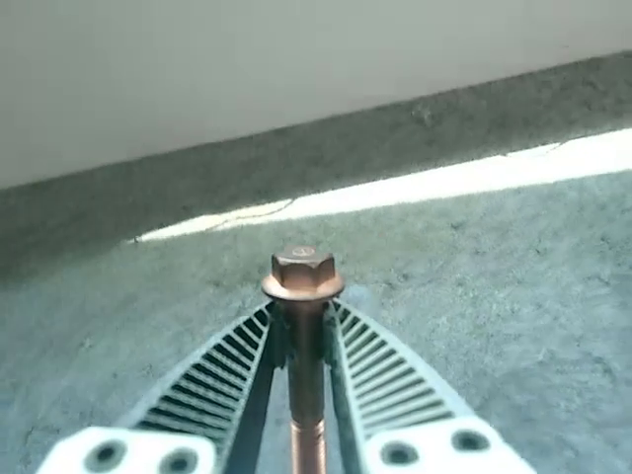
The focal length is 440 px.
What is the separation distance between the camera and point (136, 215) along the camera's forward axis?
44.5 cm

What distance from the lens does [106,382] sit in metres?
0.336

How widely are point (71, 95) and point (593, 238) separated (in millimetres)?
484

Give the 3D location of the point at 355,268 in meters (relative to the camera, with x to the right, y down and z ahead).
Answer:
(0.031, 0.026, 0.359)

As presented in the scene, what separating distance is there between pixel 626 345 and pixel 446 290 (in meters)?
0.115

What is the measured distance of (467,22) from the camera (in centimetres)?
43.0

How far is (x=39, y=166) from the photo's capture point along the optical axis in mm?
499

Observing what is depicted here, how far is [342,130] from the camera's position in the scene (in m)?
0.469

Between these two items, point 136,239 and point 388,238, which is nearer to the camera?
point 388,238

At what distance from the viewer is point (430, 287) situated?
13.23 inches

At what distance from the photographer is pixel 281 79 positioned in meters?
0.452

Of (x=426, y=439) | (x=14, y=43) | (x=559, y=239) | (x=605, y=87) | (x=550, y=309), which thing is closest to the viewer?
(x=426, y=439)

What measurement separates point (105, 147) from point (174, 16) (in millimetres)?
171

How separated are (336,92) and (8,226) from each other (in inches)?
14.69

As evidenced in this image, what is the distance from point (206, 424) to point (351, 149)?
38.9 centimetres

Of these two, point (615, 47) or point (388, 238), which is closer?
point (388, 238)

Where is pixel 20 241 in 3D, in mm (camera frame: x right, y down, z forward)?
(-300, 5, 453)

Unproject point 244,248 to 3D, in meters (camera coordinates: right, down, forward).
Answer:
(-0.064, 0.011, 0.393)

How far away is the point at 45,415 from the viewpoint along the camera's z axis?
32.7 centimetres

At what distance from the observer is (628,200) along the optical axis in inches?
13.86

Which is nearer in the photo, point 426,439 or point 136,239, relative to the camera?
point 426,439

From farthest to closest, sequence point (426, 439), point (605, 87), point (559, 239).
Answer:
point (605, 87)
point (559, 239)
point (426, 439)

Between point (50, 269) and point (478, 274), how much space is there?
15.00 inches
